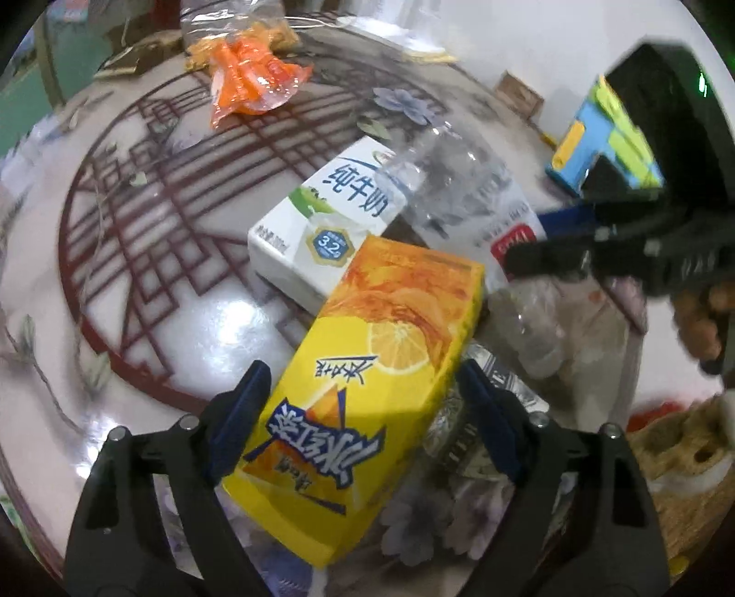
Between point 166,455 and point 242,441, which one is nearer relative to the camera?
point 166,455

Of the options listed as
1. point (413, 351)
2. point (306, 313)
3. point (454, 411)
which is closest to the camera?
point (413, 351)

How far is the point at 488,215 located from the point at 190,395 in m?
0.17

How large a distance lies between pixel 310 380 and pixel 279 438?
1.01 inches

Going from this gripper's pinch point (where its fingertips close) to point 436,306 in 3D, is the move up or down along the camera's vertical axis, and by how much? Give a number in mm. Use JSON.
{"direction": "up", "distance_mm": 28}

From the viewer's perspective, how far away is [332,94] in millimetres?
251

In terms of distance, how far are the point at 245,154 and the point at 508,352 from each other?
24.7 cm

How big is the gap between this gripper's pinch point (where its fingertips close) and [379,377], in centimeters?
3.6

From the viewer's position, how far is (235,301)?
5.80 inches

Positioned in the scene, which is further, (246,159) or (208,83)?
(208,83)

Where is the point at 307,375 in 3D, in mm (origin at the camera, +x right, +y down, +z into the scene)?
(-22, 32, 100)

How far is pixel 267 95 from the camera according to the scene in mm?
203

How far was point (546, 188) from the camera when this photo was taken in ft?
0.95

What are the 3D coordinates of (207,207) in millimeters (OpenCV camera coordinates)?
(-107, -54, 165)

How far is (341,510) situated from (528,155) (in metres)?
0.42

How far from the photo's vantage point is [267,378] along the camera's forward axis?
101 millimetres

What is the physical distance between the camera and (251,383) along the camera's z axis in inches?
3.54

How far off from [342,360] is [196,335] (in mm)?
91

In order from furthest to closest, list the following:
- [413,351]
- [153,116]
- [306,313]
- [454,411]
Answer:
[153,116] → [306,313] → [454,411] → [413,351]

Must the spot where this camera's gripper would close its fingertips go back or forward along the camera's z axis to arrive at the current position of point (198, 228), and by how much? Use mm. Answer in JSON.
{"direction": "forward", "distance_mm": 27}

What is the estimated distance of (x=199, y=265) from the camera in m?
0.15

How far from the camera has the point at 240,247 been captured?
0.16m

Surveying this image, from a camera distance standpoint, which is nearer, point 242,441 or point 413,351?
point 242,441

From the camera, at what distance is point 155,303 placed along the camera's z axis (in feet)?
0.43

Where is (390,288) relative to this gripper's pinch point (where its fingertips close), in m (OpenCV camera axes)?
(0.010, -0.034, -0.019)

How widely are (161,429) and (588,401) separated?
321mm

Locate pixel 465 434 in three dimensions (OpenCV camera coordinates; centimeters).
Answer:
(4.8, 7.1, 11.8)
